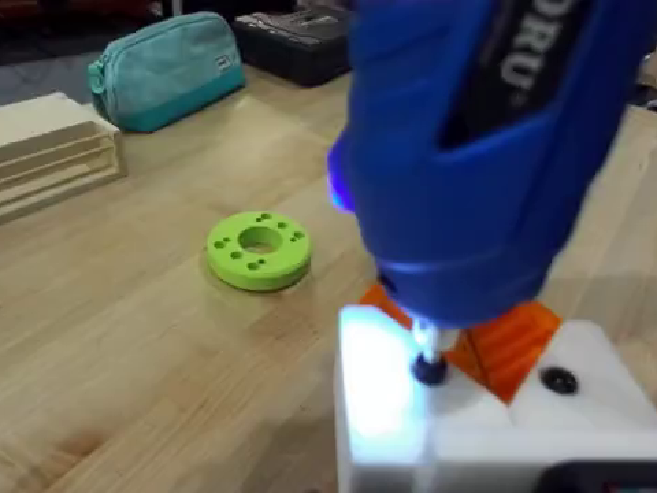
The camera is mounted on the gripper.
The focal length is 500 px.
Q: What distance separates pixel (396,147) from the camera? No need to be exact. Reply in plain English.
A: The z-distance from the camera to pixel (396,147) is 10cm.
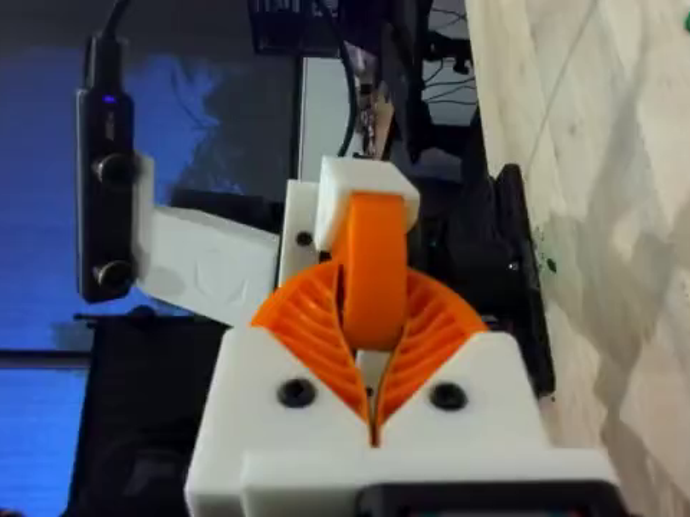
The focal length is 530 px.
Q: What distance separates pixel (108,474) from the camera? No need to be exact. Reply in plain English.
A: The z-distance from the camera to pixel (108,474) is 119cm.
